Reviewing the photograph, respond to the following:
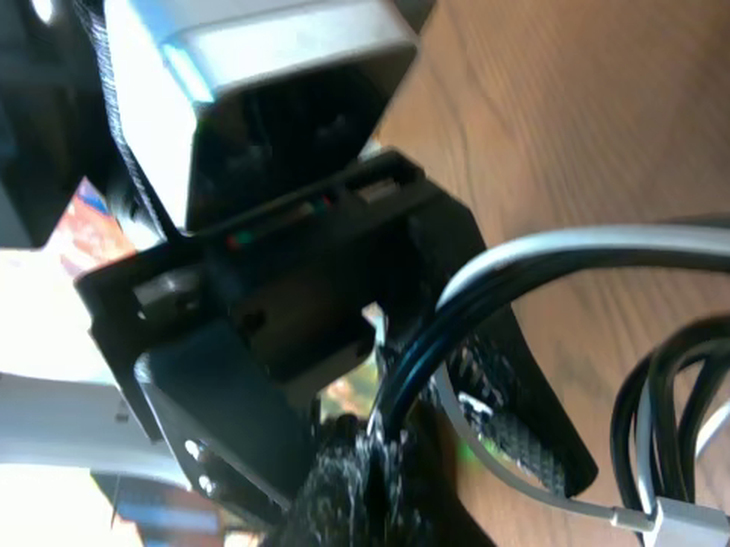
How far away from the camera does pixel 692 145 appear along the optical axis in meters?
0.18

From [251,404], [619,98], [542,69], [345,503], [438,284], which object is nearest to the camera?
[345,503]

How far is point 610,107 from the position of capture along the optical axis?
0.23 meters

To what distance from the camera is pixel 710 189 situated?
170mm

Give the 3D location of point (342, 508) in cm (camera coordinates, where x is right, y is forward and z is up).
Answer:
(-0.3, 6.2, -2.9)

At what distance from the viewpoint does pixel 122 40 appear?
0.07 m

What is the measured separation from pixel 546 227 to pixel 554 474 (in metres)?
0.18

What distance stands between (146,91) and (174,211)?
2.3 centimetres

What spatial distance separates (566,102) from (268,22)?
0.24 metres

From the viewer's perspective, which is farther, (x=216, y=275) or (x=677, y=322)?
(x=677, y=322)

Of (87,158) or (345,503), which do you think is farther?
(87,158)

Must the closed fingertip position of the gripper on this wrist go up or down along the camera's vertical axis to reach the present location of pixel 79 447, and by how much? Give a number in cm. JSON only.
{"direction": "down", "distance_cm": 7.8}

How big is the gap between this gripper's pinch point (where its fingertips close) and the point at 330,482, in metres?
0.03

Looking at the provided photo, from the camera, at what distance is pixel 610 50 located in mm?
232

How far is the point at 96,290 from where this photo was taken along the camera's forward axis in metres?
0.11

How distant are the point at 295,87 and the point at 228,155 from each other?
0.051 feet

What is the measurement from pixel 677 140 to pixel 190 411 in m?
0.19

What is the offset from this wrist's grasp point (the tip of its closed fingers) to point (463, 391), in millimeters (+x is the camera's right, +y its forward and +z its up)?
(27, 39, 3)

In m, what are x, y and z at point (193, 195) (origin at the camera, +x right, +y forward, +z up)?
(-0.029, 0.082, 0.013)

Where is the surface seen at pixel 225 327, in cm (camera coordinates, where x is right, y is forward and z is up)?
(-3.0, 10.8, -1.2)

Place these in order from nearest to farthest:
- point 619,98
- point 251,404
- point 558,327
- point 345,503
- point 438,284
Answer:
point 345,503 < point 251,404 < point 438,284 < point 619,98 < point 558,327

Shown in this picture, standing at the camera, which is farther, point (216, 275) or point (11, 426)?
point (11, 426)

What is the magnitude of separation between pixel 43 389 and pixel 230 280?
298 mm

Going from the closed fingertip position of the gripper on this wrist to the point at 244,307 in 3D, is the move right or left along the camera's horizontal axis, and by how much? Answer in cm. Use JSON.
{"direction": "left", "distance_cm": 2.8}

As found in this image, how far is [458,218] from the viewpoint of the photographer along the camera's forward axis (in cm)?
13.9

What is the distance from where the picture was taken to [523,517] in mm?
255

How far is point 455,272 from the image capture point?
0.13 m
